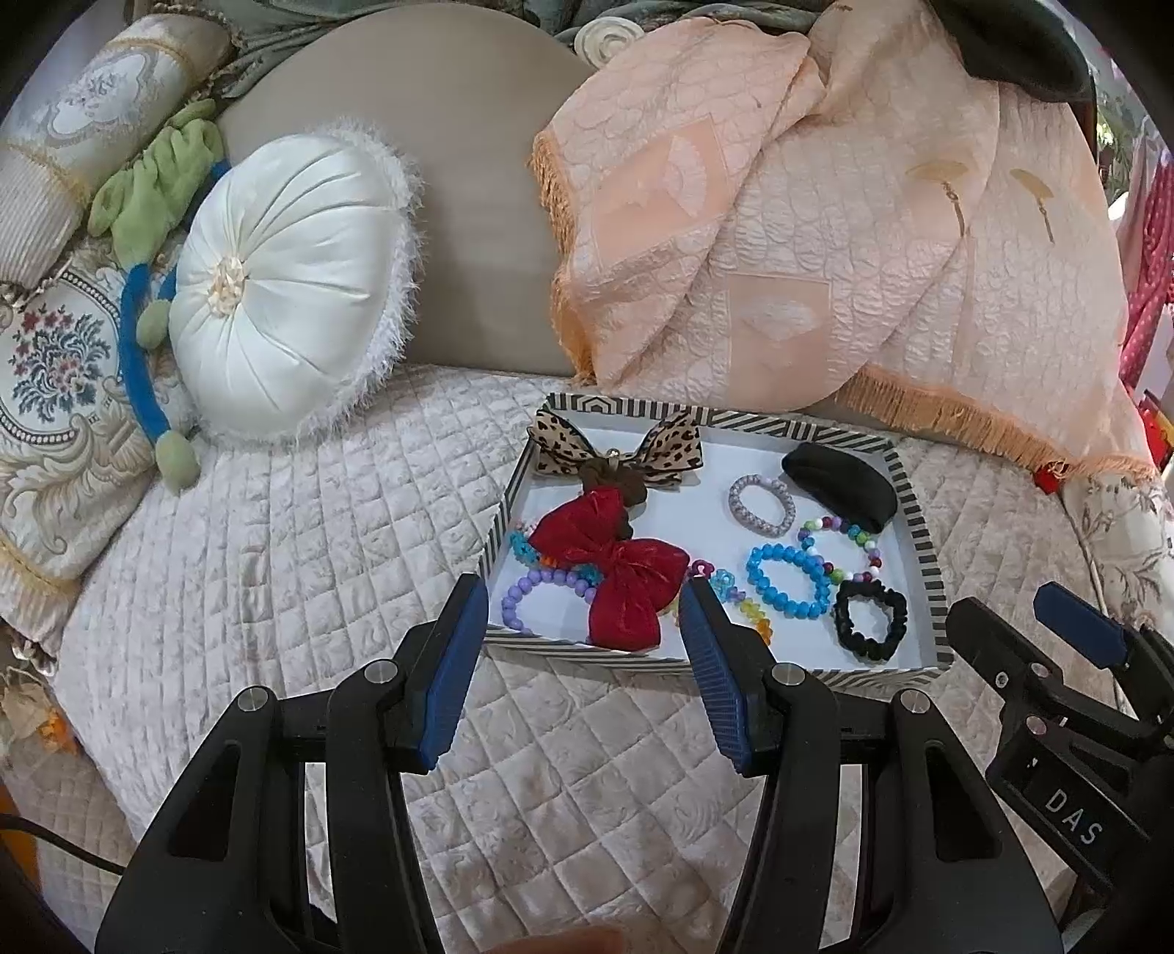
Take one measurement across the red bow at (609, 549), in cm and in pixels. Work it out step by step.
Actual size ≈ 10.0 cm
Edge pixels: (577, 498), (659, 630)
Size in the image = √((659 − 577)² + (630 − 498)²) = 155 px
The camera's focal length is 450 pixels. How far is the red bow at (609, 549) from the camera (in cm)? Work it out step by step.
Distance = focal length × actual size ÷ size in the image = 450 × 10.0 ÷ 155 = 29.0 cm
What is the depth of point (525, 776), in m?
0.218
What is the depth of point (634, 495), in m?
0.339
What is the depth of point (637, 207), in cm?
34.1
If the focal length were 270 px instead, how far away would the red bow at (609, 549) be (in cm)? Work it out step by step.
Distance = focal length × actual size ÷ size in the image = 270 × 10.0 ÷ 155 = 17.4 cm
